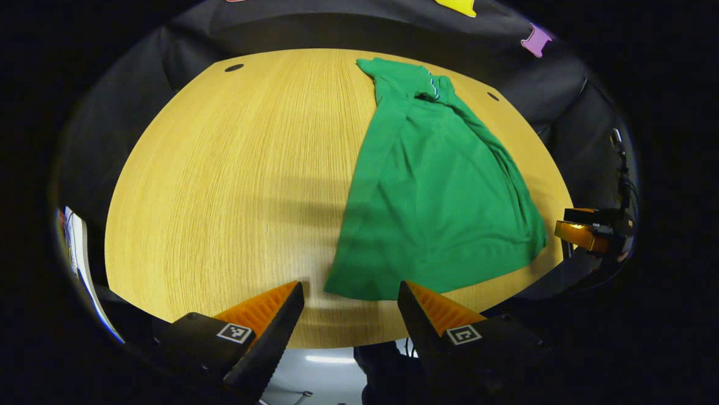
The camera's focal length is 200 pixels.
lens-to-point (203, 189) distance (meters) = 0.167
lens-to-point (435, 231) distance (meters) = 0.184
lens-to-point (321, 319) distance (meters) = 0.138
